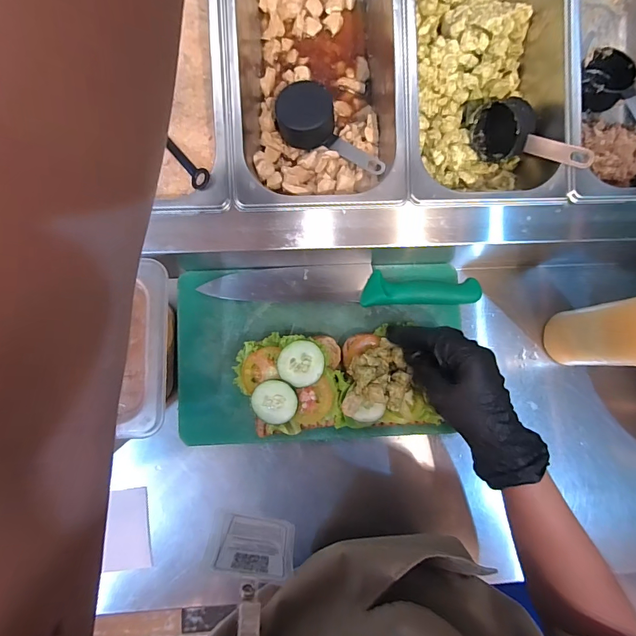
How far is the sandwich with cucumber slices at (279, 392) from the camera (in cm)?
41.2
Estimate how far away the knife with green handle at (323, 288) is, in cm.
42.9
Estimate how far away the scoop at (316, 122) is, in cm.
41.6
